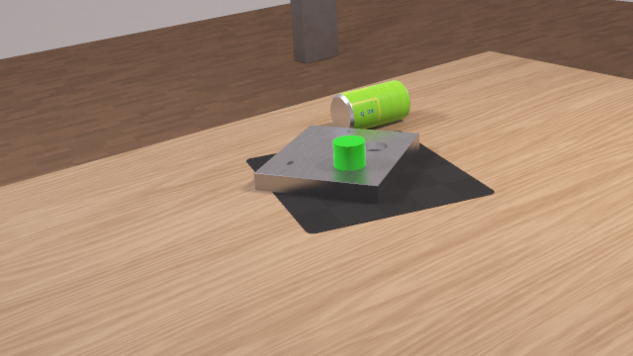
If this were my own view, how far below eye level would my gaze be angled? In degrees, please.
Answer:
23
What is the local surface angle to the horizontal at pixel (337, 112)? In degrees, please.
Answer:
90
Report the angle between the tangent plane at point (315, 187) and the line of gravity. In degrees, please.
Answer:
0
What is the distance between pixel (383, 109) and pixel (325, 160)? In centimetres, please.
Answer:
21
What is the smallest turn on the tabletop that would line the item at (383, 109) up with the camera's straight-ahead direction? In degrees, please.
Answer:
59
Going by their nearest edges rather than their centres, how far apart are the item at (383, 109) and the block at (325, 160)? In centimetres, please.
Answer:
2
